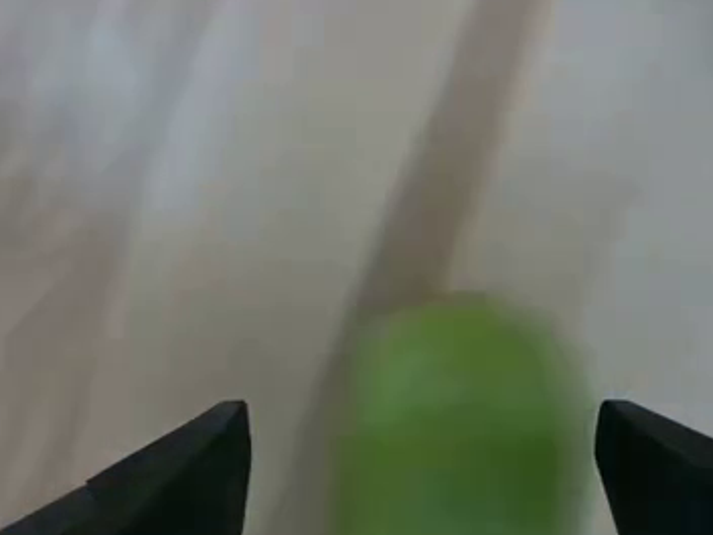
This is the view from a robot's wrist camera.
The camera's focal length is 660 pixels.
Looking through the camera, the yellow-green fruit at column 458, row 475 is about 14.0 cm away.
From the wrist cam's viewpoint, getting the tool on the yellow-green fruit at column 458, row 475 means going down.
The sideways correction needed to align the end effector with the yellow-green fruit at column 458, row 475 is 1.0 cm right.
